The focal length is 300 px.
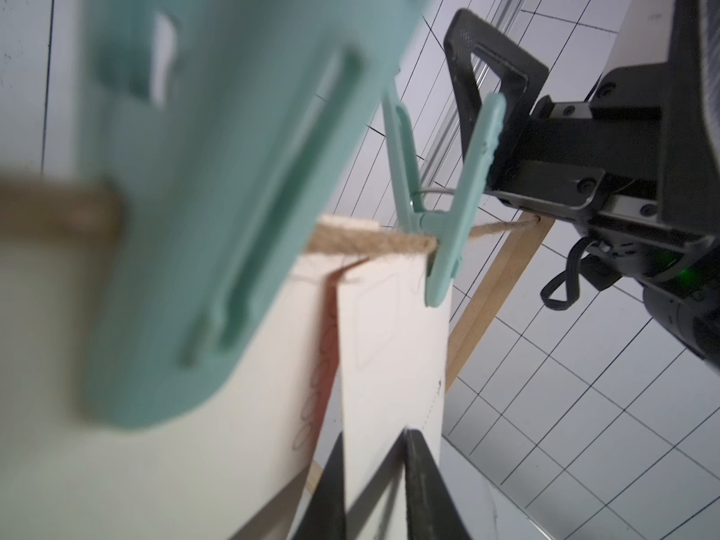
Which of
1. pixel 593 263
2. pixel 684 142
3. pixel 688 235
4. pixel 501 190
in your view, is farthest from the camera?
pixel 593 263

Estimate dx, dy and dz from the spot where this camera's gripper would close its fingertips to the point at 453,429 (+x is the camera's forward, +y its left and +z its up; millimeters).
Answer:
(594, -213, -295)

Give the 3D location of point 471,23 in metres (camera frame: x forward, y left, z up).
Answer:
(0.123, -0.046, 0.095)

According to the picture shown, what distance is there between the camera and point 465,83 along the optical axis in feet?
0.45

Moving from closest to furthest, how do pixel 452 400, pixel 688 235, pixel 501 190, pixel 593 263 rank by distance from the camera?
pixel 688 235 → pixel 501 190 → pixel 593 263 → pixel 452 400

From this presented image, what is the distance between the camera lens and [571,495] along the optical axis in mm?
567

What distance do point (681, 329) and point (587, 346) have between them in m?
0.38

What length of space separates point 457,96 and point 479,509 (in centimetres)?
62.9

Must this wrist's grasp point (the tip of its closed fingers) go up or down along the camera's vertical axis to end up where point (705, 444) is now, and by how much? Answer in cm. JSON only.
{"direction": "down", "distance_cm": 20.8}

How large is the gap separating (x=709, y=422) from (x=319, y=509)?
2.280 feet

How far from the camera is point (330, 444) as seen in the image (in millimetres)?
98

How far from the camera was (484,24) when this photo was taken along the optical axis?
0.12 metres

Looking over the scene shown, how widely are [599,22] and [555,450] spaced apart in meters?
0.72

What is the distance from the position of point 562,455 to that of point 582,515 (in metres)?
0.11

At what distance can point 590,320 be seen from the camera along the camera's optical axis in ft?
1.71

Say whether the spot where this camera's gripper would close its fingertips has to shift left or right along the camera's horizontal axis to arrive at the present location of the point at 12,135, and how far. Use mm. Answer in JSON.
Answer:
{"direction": "left", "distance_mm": 237}

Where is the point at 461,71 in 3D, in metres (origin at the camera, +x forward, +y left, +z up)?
(0.134, -0.046, 0.083)

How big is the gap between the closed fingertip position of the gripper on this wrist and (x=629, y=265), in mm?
214

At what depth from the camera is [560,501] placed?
57.9cm

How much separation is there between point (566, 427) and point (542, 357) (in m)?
0.13

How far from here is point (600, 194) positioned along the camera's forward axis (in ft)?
0.45

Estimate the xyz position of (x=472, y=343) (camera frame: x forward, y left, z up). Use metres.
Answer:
(0.295, -0.112, -0.068)

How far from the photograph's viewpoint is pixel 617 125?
144mm

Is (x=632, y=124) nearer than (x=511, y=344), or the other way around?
(x=632, y=124)

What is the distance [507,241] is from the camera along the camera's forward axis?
26.5cm

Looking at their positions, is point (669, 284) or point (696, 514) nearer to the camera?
point (669, 284)

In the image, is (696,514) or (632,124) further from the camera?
(696,514)
